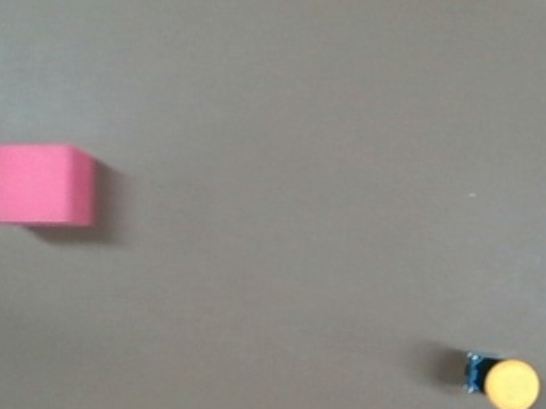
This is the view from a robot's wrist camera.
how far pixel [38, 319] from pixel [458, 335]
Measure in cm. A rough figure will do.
The distance from pixel [38, 319] to pixel [458, 335] is 35 cm.

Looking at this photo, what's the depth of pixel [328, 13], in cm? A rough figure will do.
The z-distance from the camera to pixel [328, 13] is 59 cm.

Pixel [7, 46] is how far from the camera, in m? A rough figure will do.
The range from the camera to pixel [7, 46] is 0.60 m.

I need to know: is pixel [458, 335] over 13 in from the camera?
yes

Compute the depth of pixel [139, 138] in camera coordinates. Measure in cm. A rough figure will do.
Pixel [139, 138] lies at roughly 59 cm from the camera.

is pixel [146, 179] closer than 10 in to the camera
no

